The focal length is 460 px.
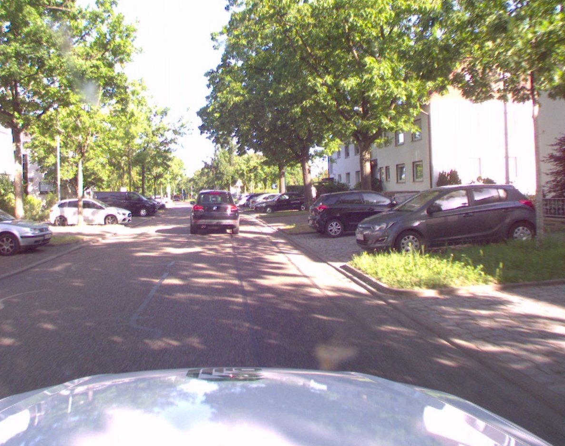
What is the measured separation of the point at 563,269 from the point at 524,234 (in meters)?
1.65

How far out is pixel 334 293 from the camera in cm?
729

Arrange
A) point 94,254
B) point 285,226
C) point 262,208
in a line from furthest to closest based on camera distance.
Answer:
1. point 262,208
2. point 285,226
3. point 94,254

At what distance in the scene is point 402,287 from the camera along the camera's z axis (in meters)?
7.26

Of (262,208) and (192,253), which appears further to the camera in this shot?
(262,208)

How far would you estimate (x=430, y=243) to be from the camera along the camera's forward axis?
10.7 m

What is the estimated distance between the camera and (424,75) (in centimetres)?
938

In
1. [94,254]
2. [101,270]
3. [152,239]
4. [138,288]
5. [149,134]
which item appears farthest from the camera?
[149,134]

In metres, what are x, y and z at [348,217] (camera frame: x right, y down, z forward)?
(2.02, -0.20, 15.65)

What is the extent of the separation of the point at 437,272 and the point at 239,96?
1592 cm

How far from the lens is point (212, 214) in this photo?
1591 centimetres

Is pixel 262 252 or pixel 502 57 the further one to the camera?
pixel 262 252

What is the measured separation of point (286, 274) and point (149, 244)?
21.1 feet

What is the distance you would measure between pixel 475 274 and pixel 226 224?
1007 centimetres

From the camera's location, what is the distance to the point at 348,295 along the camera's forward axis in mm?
7146

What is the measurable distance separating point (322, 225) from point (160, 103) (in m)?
32.0

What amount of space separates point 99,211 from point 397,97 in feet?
52.3

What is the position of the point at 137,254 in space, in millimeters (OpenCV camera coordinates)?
(-3757, 795, 11489)

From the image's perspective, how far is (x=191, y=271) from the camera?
8.91 metres

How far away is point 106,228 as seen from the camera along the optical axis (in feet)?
69.1

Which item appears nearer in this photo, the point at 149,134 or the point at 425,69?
the point at 425,69

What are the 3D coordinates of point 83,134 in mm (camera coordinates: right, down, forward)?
(-9753, -4211, 21116)

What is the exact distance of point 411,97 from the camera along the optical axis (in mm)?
17297
